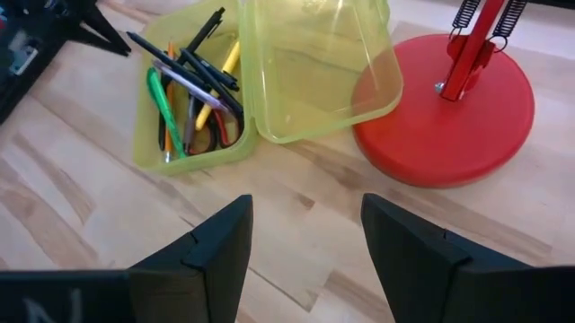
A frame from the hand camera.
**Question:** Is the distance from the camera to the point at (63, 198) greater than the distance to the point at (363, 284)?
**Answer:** yes

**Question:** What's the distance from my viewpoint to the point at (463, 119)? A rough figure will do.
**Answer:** Estimated at 241mm.

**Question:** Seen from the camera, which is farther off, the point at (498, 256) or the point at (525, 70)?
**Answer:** Looks like the point at (525, 70).

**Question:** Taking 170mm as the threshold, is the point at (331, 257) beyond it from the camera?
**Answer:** yes

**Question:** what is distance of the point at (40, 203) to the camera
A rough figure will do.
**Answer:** Maybe 391mm.

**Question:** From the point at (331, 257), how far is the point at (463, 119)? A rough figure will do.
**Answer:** About 162mm apart.

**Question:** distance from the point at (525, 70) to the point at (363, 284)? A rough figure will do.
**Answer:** It comes to 245mm.

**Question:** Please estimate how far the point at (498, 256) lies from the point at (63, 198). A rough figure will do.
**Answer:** approx 467mm

